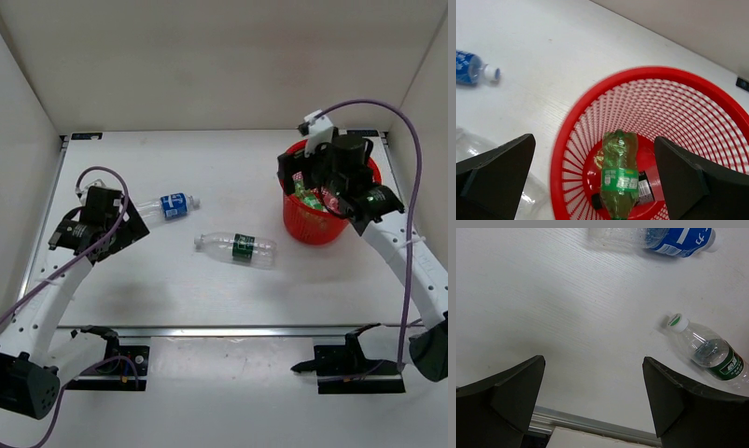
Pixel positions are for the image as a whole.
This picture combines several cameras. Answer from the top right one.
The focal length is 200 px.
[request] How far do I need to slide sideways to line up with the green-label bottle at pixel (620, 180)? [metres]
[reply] Right: 0.032 m
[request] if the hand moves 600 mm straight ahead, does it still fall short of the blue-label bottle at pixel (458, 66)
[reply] Nope
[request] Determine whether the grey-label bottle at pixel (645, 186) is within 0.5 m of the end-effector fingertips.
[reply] Yep
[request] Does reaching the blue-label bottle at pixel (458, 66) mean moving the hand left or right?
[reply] Left
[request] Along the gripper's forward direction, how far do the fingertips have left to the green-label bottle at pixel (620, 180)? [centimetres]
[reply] 2.8 cm
